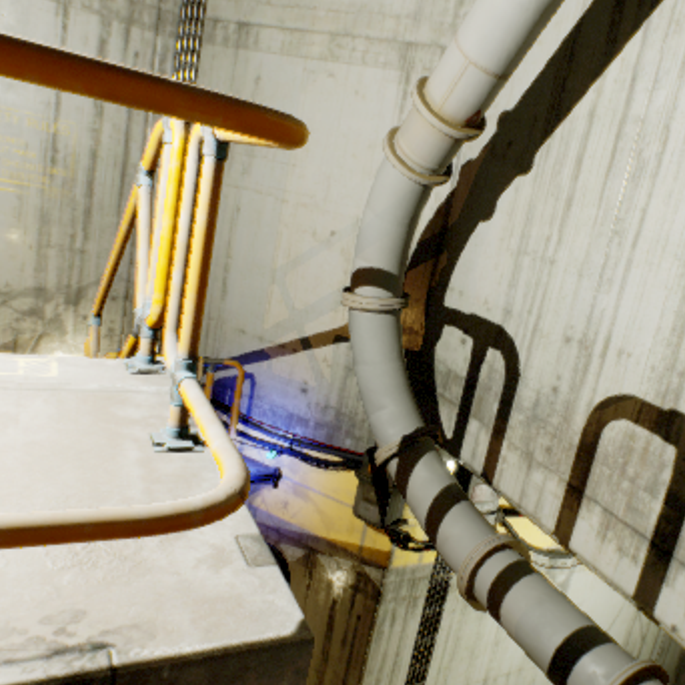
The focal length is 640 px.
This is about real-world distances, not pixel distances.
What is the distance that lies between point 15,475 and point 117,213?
6835mm

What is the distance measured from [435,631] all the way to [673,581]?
4838mm

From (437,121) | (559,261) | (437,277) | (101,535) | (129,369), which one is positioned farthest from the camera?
(437,277)

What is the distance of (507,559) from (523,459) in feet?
2.94

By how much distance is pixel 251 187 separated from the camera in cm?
804

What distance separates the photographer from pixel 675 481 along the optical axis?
3993 mm

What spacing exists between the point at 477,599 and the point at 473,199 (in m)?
3.75

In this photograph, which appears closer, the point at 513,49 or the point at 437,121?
the point at 513,49

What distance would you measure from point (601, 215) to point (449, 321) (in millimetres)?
2161

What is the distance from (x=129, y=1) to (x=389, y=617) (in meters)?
8.04

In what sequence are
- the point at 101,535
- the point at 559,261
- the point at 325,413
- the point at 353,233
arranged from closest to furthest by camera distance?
1. the point at 101,535
2. the point at 559,261
3. the point at 353,233
4. the point at 325,413

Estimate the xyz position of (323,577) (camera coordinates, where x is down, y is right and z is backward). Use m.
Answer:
(2.95, -0.19, -8.10)

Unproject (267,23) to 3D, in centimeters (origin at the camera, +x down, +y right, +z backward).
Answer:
(-372, -82, -766)

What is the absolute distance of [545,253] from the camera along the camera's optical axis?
5.31m

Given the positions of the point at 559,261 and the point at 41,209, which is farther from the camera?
the point at 41,209

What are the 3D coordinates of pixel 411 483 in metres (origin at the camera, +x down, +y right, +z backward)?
(1.27, 0.65, -5.72)

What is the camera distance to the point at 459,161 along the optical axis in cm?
659

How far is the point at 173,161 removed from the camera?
3.21 metres

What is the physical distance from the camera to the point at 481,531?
17.1 ft

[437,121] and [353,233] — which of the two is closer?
[437,121]

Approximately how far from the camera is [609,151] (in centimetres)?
472

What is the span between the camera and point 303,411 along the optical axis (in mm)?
7986

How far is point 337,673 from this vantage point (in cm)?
815
